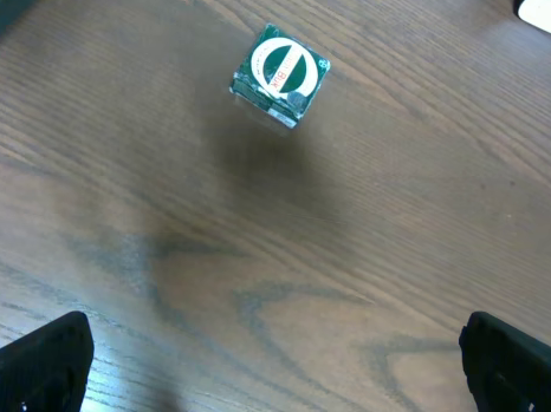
The remaining forward travel before the fingers are even with the green packet at (x=283, y=70) is 9.9 inches.
For the fingers to line up with the green packet at (x=283, y=70), the hand should shift 0.3 inches right.
To be aimed dead at the green packet at (x=283, y=70), I should move in my camera view up.
